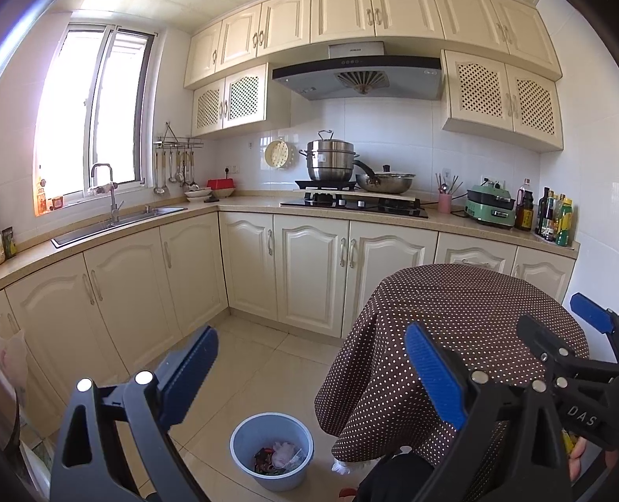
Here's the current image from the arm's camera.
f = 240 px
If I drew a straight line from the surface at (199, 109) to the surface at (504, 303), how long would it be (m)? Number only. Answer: 2.19
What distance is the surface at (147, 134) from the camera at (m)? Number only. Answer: 1.35
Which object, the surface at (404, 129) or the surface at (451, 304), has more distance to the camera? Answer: surface at (404, 129)
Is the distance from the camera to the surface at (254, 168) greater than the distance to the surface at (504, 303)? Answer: yes
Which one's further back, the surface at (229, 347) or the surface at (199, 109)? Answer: surface at (199, 109)
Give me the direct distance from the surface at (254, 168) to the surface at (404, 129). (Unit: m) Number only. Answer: 1.20
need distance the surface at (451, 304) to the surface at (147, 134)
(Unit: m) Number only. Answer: 2.02
